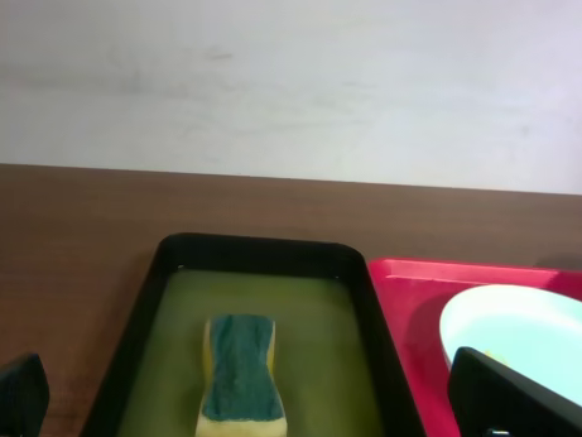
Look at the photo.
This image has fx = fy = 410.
How close are the fingertips to the sponge, distance-wise, in mm?
164 millimetres.
how far forward along the approach axis is the red tray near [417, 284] relative to the finger tips
Give it in mm.
271 millimetres.
How far does the white plate near [562, 342] sit to either side of the jaws, in mm?
Right 266 millimetres.
Tell me the sideways distance I'd have to cover to line up with the red tray. Give it in mm.
Right 166 millimetres.
From the fingertips, how far forward (along the gripper axis) is the white plate near [562, 342], in mm?
197 millimetres.
